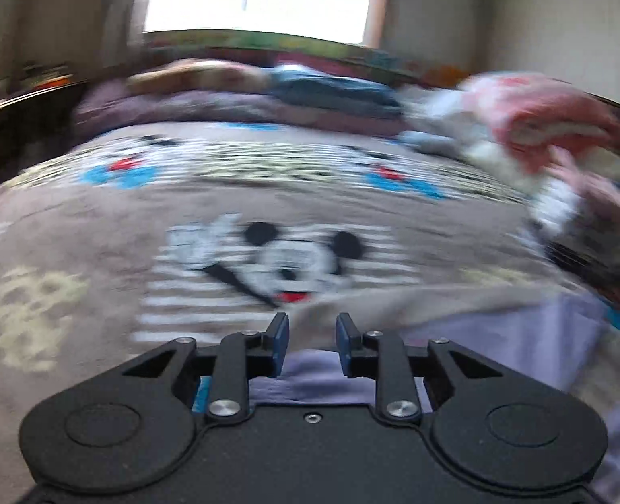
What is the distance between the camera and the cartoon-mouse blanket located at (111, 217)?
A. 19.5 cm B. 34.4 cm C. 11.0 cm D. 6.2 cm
B
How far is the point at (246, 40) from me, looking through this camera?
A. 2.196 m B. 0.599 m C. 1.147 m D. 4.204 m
C
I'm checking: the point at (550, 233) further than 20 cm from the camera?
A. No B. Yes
B
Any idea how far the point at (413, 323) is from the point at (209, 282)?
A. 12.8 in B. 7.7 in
B
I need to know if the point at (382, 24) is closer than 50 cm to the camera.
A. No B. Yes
A
